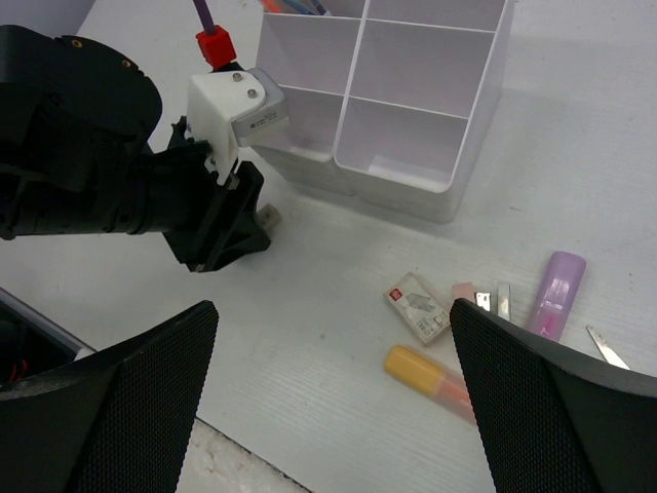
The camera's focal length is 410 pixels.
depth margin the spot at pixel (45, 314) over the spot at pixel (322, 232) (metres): 0.093
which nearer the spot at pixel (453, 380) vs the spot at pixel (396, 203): spot at pixel (453, 380)
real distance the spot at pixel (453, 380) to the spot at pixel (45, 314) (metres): 0.469
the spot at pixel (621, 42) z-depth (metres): 0.340
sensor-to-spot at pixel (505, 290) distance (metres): 0.293
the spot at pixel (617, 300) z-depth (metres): 0.287
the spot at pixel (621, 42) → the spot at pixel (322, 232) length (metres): 0.304
